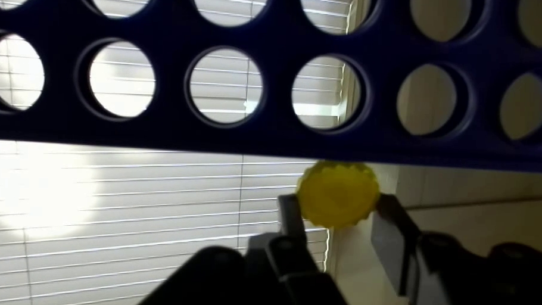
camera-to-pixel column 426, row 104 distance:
82.5 centimeters
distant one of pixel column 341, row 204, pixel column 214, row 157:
Pixel column 214, row 157
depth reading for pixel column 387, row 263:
15.0 centimeters
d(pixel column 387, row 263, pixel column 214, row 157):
55.8 centimeters
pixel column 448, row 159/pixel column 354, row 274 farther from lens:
Pixel column 354, row 274
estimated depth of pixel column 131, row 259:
66.6 centimeters
